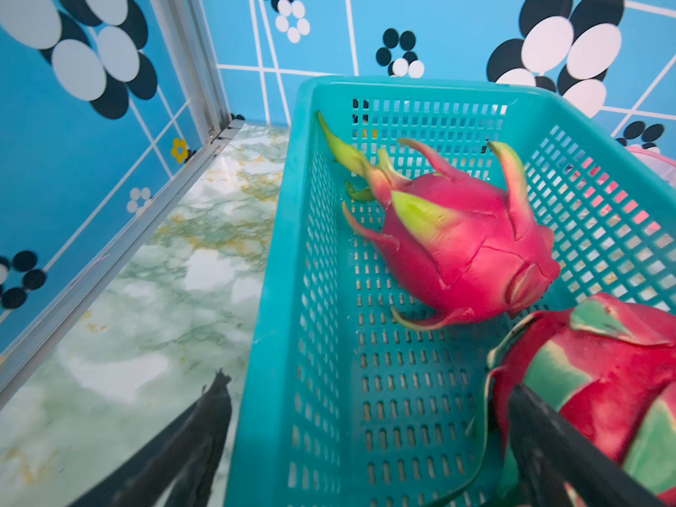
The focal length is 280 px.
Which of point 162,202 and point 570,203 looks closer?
point 570,203

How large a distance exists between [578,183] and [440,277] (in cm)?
16.3

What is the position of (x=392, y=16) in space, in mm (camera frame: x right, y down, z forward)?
(67, -268, 323)

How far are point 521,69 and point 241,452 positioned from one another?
1.478 feet

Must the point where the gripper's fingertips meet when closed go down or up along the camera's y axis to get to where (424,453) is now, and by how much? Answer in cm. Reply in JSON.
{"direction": "down", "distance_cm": 7.0}

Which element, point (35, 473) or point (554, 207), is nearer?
point (35, 473)

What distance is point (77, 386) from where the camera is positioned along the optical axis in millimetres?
199

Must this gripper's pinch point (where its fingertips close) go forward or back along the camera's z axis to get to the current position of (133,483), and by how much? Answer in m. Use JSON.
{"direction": "back", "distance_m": 0.031}

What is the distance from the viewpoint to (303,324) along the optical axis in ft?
0.460

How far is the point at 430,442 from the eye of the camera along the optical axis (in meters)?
0.180

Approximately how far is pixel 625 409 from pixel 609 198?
0.498 ft

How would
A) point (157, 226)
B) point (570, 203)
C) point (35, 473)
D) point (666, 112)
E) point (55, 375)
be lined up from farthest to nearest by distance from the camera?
point (666, 112), point (157, 226), point (570, 203), point (55, 375), point (35, 473)

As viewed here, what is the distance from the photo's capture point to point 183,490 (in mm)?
86

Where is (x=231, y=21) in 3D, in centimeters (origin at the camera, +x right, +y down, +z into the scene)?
(-13.5, -27.9, 36.4)

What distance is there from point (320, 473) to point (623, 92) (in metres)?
0.507

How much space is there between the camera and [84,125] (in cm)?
28.4

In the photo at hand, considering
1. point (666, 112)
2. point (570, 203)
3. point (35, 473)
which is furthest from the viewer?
point (666, 112)

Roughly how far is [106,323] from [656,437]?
12.52 inches

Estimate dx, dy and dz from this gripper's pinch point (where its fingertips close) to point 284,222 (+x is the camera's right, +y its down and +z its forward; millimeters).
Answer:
(-37, -62, 57)

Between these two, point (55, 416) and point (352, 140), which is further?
point (352, 140)

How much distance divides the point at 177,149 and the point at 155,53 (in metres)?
0.103

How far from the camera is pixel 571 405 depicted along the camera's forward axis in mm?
121

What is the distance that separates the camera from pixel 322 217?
0.734 feet

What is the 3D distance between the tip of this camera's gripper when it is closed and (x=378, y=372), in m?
0.115

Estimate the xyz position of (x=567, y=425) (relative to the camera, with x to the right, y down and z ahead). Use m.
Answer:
(0.062, 0.043, 0.073)

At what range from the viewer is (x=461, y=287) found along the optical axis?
6.75 inches

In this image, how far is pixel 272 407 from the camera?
0.102 m
